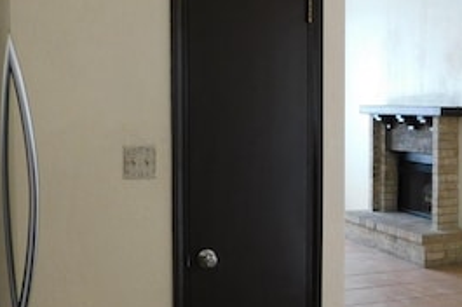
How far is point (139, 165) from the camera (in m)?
2.42
